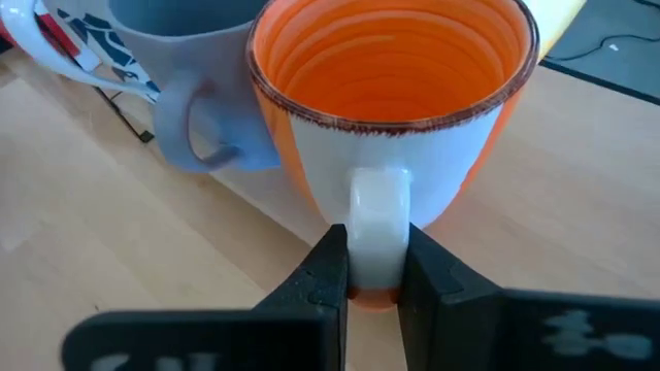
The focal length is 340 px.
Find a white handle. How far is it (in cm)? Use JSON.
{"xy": [378, 217], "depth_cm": 8.7}
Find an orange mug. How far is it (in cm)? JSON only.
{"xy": [388, 76], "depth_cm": 14.3}
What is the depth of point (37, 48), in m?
0.156
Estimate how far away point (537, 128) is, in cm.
20.8
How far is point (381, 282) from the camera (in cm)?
8.8
